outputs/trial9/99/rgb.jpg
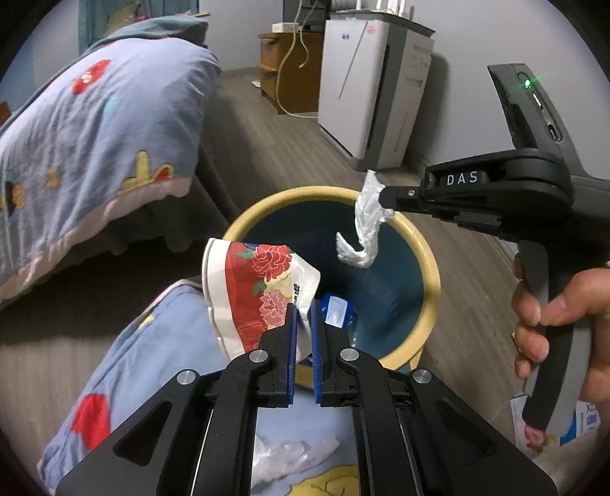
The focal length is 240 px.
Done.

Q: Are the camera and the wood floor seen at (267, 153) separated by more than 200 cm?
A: No.
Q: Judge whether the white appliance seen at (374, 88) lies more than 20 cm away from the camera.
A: Yes.
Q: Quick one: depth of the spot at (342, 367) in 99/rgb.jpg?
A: About 7.6 cm.
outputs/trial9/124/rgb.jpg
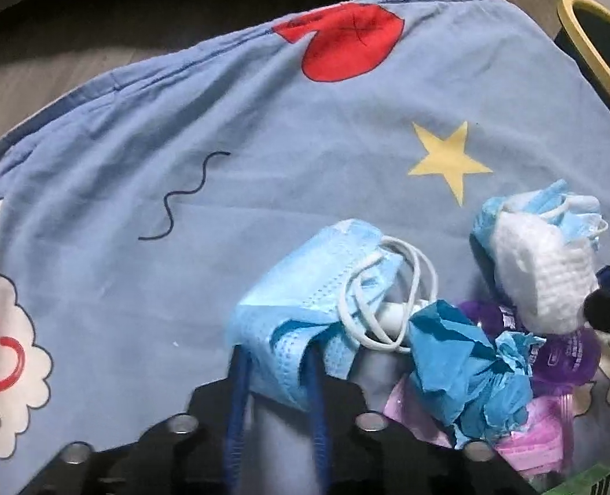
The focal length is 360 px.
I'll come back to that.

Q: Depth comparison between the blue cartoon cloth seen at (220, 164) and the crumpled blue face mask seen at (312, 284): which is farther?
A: The blue cartoon cloth.
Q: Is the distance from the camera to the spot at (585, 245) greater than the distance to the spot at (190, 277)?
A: No.
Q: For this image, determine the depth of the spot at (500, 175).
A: About 18.5 cm.
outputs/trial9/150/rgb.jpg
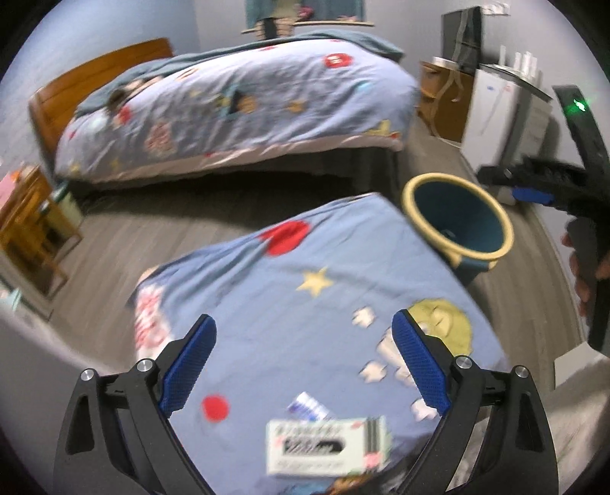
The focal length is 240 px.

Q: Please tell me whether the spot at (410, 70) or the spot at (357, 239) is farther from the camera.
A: The spot at (410, 70).
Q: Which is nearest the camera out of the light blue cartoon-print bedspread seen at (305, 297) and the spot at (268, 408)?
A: The spot at (268, 408).
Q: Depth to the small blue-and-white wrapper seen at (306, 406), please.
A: About 24.0 cm.
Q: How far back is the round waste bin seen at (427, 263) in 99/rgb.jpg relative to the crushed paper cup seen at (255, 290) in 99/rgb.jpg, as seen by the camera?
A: About 12.3 cm.
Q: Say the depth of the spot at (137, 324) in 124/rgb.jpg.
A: About 14.7 cm.
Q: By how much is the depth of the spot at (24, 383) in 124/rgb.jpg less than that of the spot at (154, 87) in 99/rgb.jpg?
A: 4.7 cm.
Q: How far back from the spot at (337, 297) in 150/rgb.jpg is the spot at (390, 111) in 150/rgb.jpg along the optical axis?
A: About 7.3 cm.
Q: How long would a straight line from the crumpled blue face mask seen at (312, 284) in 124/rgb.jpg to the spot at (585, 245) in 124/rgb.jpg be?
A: About 11.2 cm.
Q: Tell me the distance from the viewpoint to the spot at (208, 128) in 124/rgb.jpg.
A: About 17.3 cm.
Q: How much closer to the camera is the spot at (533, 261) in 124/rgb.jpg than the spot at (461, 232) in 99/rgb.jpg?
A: 55.9 cm.
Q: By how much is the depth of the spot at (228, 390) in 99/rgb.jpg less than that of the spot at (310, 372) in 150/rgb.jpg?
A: 20.9 cm.
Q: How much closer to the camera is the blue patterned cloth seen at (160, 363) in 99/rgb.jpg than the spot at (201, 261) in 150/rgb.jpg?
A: 17.8 cm.
